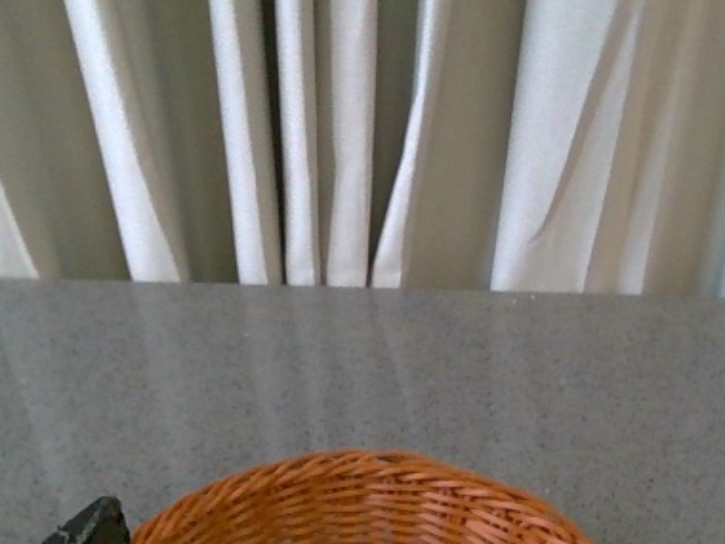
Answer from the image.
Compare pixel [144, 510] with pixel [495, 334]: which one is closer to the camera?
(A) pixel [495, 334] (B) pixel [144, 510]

B

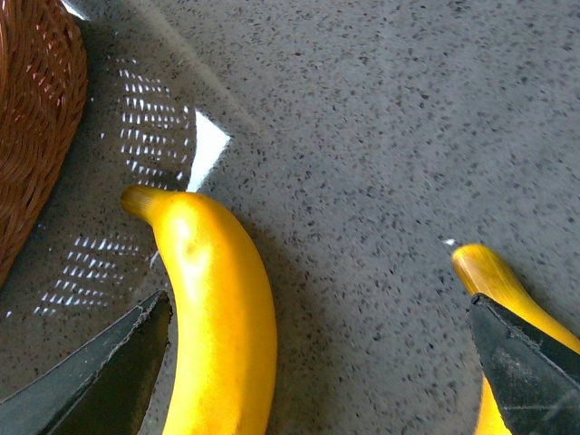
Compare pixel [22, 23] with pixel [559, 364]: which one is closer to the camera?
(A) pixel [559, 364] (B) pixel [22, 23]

A

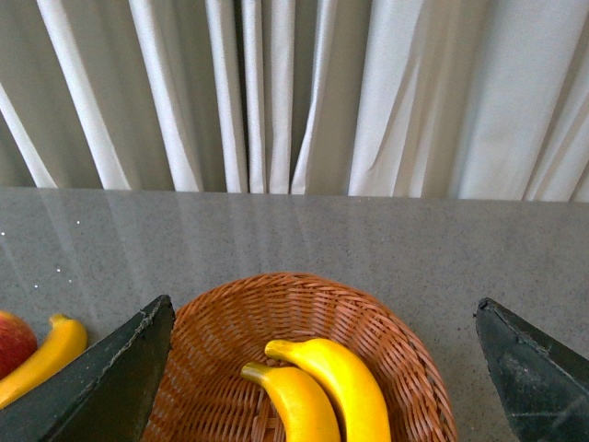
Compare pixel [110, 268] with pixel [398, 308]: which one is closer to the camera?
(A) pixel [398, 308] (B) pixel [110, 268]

A

